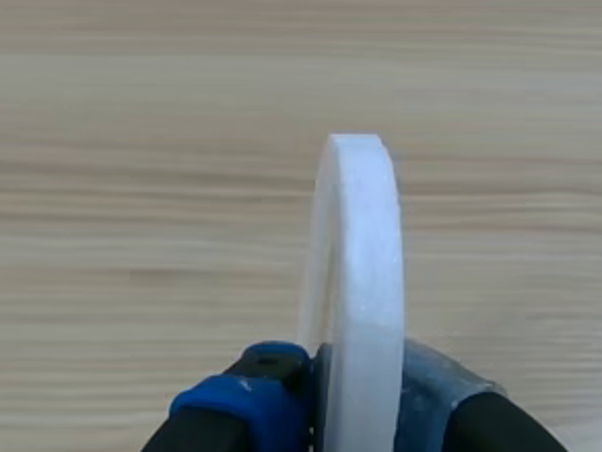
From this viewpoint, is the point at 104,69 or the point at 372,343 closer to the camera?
the point at 372,343

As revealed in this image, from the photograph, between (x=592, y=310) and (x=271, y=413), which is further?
(x=592, y=310)

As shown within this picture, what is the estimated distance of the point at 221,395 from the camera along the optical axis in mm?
110

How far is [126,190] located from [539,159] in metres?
0.14

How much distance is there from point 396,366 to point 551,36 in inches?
10.27

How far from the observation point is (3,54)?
0.30 m

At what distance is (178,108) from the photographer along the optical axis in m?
0.29

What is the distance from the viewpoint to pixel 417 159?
0.28m

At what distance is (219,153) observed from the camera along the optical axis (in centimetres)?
27.4

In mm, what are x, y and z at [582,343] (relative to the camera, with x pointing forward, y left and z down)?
(230, -80, 34)

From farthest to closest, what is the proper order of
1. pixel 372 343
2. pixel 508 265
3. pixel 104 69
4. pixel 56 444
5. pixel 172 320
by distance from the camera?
pixel 104 69 → pixel 508 265 → pixel 172 320 → pixel 56 444 → pixel 372 343

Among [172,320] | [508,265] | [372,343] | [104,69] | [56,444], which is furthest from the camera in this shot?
[104,69]

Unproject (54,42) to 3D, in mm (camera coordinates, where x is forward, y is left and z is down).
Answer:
(310, 92, -67)

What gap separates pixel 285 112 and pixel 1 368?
0.435 feet

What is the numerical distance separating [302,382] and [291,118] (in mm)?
176

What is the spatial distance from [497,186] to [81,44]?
0.525ft

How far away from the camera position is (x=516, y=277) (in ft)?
0.80

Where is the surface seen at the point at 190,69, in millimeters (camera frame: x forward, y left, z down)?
(303, 40, -56)

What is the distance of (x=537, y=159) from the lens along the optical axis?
282 mm

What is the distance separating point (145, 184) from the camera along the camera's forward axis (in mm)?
262

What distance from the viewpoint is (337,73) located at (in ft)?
1.01

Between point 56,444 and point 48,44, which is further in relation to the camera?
point 48,44

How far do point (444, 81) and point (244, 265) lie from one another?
11.4 centimetres
